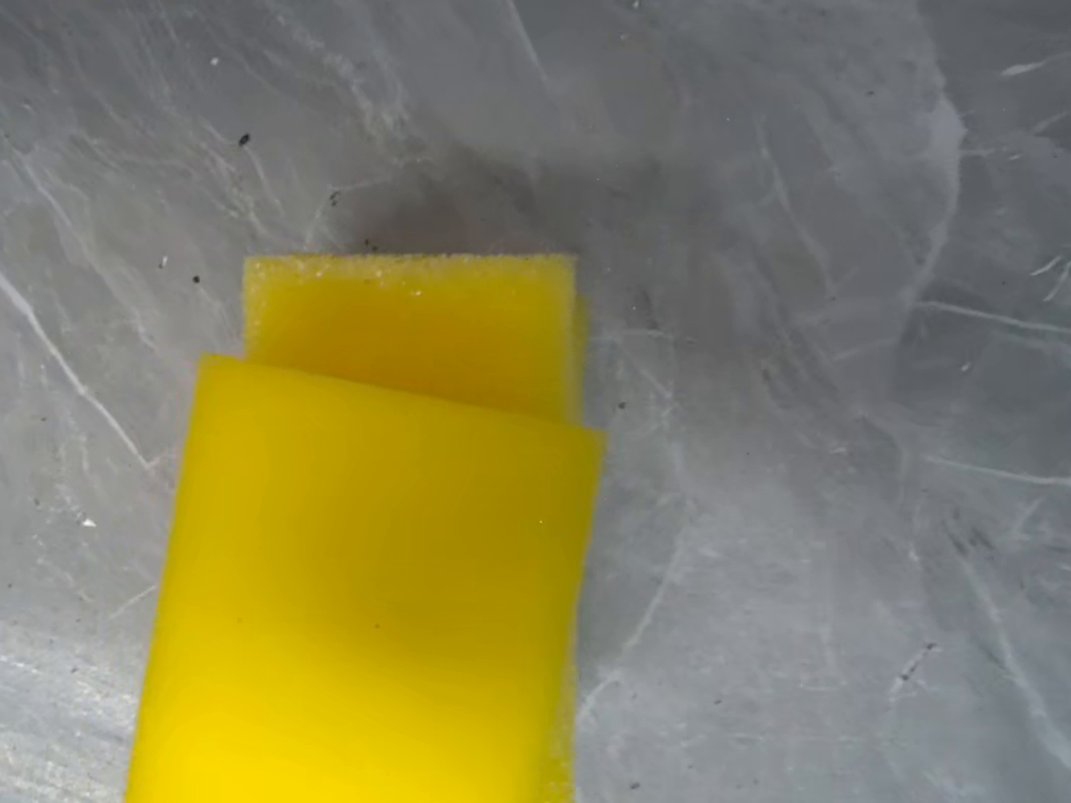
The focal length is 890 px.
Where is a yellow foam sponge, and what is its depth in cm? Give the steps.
Pixel: (383, 521)
Endpoints: (158, 612), (564, 688)
Span in pixels = sqrt((564 - 158)**2 + (688 - 612)**2) = 413 px
Physical span ~ 7.3 cm
Depth = focal length * physical span / span in pixels = 890 * 7.3 / 413 = 15.7 cm
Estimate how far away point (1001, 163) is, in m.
0.24
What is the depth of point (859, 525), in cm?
24.6
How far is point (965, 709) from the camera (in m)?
0.25
